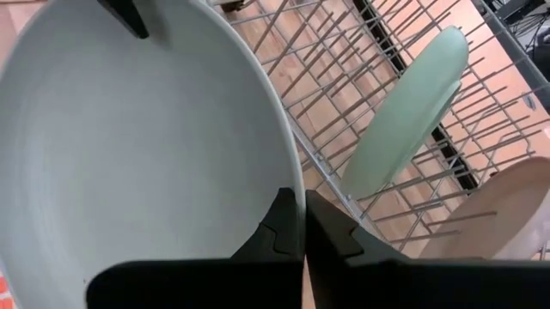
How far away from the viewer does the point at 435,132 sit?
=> 551 mm.
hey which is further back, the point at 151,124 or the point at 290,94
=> The point at 290,94.
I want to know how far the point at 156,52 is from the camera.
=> 132 mm.
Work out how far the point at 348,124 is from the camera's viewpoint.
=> 434 mm.
